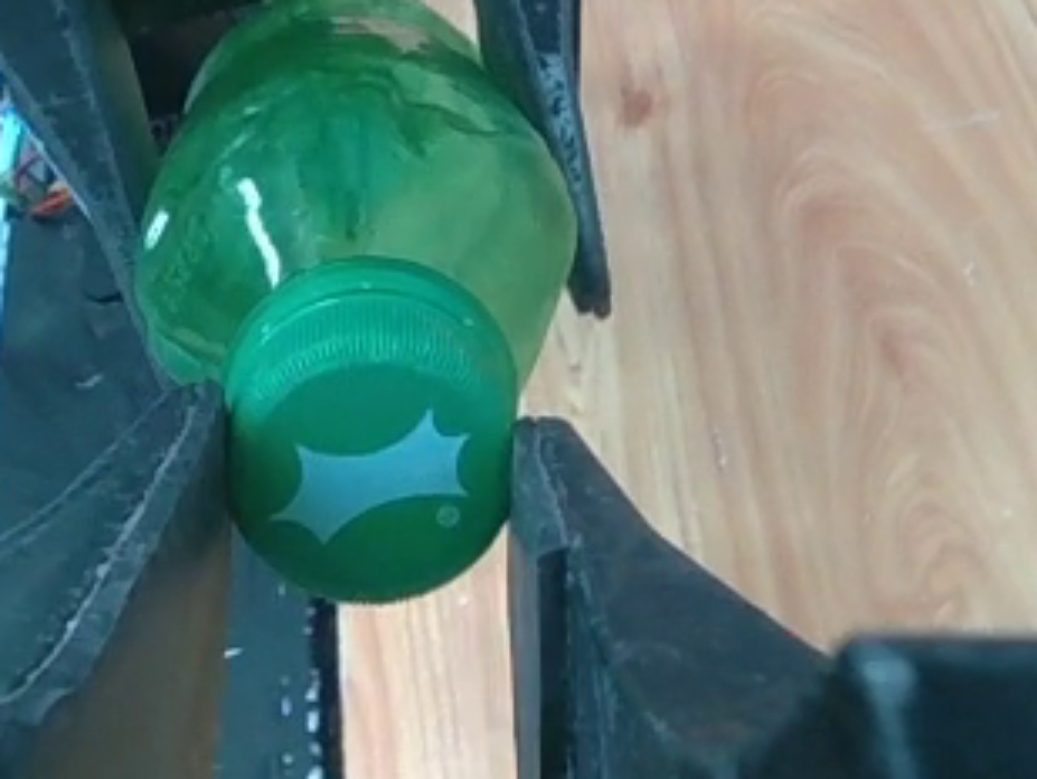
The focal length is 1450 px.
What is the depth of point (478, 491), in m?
0.14
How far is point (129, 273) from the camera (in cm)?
21.4
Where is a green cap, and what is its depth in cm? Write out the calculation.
Position in the image: (370, 367)
Endpoints: (233, 429), (511, 429)
Size in the image = 511 - 233 = 278 px
Physical size: about 2.7 cm
Distance = focal length * physical size / size in the image = 1450 * 2.7 / 278 = 14.1 cm
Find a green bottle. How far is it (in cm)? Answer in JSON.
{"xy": [360, 209], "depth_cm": 17.2}
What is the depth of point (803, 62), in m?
0.48
